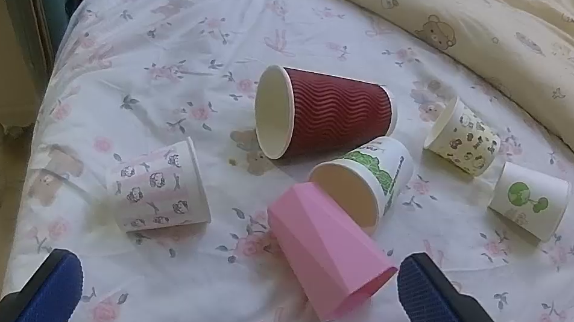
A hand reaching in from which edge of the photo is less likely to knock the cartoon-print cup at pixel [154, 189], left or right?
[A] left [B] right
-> [B] right
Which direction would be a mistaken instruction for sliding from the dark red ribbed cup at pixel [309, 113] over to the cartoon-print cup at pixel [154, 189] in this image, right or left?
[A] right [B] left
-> [A] right
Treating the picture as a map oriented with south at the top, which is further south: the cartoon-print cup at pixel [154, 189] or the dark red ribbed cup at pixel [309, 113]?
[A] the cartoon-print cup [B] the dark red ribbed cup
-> [B] the dark red ribbed cup
